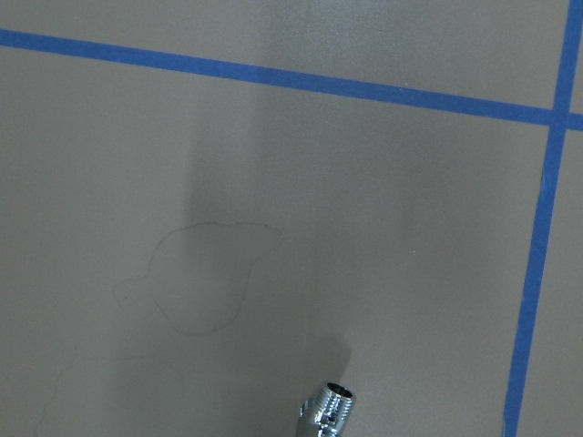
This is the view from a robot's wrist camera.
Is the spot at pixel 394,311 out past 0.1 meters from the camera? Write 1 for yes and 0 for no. 1
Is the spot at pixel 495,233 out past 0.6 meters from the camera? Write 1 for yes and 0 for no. 0
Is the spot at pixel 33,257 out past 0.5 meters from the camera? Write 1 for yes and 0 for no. 0
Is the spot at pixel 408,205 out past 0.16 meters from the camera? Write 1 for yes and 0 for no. 1
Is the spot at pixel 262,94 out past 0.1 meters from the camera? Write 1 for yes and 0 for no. 1
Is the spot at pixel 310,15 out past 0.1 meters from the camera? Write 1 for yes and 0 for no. 1
